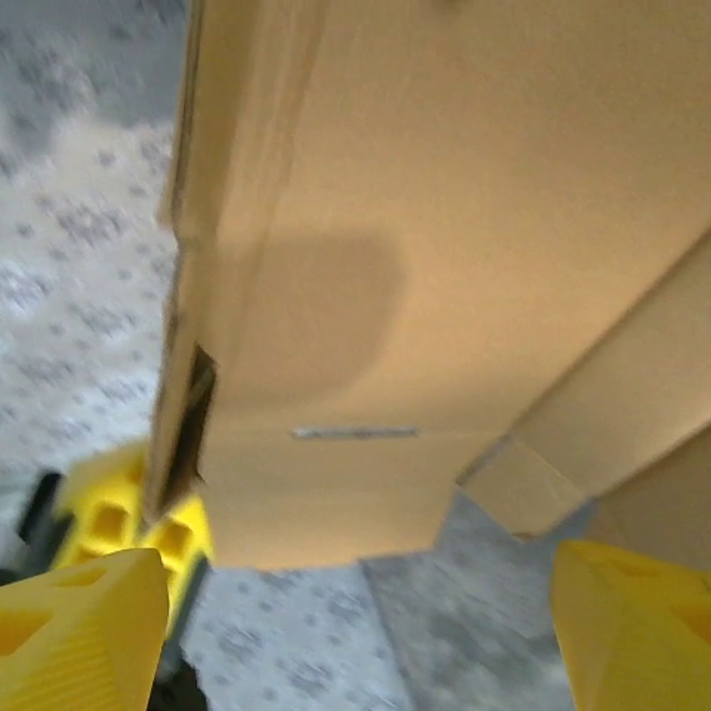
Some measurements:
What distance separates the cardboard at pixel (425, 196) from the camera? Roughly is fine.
15 cm

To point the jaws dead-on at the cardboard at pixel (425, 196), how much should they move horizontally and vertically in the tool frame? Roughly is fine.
right: 2 cm, up: 5 cm

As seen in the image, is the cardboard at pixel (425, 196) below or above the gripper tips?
above

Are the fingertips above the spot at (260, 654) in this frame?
yes

